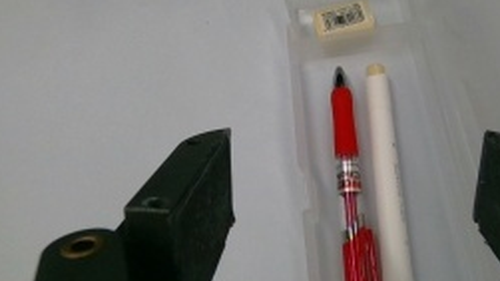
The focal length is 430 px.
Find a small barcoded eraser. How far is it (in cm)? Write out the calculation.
Position in the image: (345, 18)
Opposite edges: (316, 25), (370, 14)
Size in the image = sqrt((370 - 316)**2 + (25 - 14)**2) = 55 px
Actual size ~ 3.2 cm
Depth = focal length * actual size / size in the image = 430 * 3.2 / 55 = 25.0 cm
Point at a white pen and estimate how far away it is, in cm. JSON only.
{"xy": [395, 264], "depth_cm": 19.2}
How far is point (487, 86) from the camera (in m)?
0.232
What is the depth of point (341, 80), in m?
0.238
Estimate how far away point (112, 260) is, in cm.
6.3
